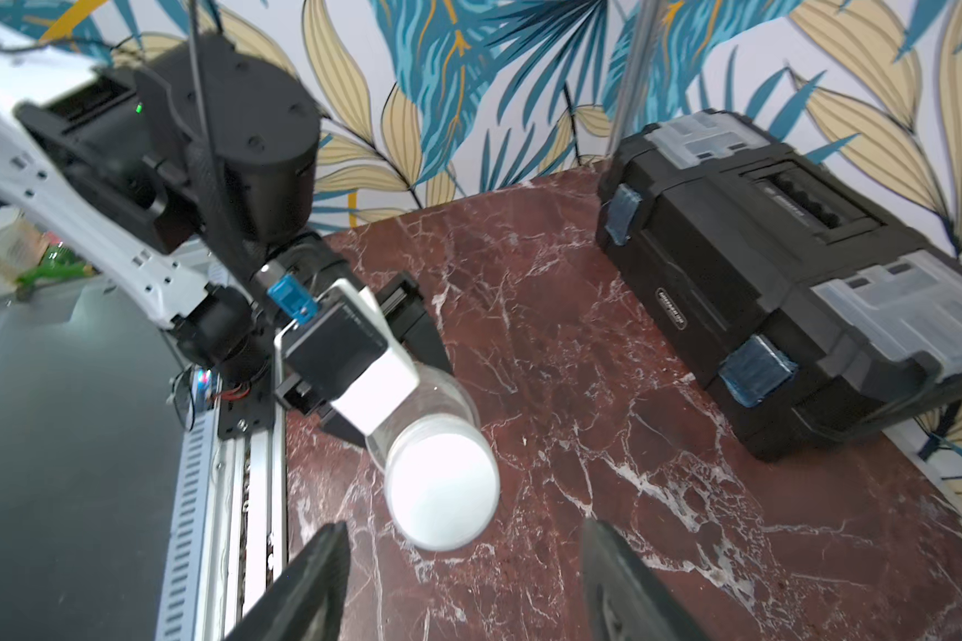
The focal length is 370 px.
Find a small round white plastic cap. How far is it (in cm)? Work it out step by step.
Location: (441, 468)
Endpoints: (386, 501), (496, 464)
Apparent span = √((496 − 386)² + (501 − 464)²) = 116 px
Physical span ≈ 3.7 cm
Depth = focal length × physical span ÷ apparent span = 370 × 3.7 ÷ 116 = 11.8 cm
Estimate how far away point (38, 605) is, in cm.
40.8
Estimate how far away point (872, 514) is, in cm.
40.1
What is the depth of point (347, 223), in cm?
79.3
